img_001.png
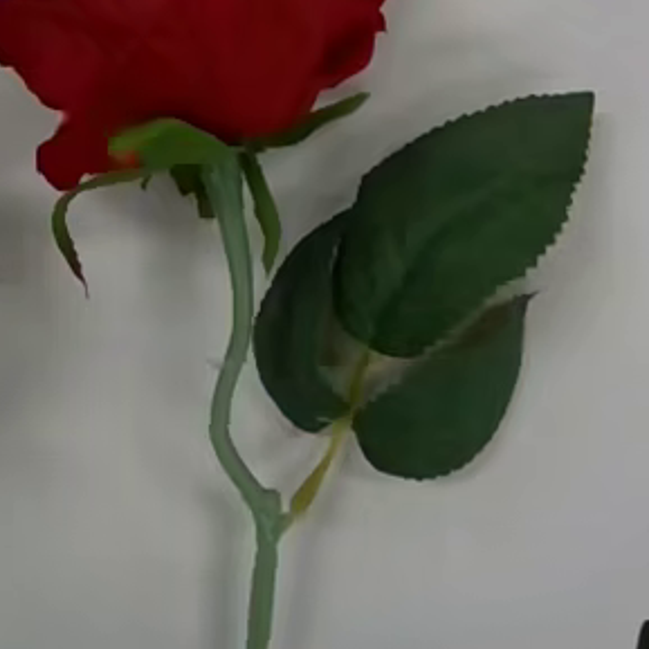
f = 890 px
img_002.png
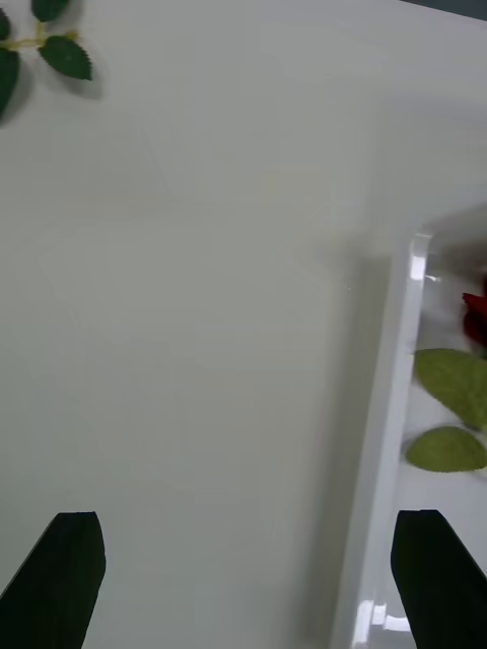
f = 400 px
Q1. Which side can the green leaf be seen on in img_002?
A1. left

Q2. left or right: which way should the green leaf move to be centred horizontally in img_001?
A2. left

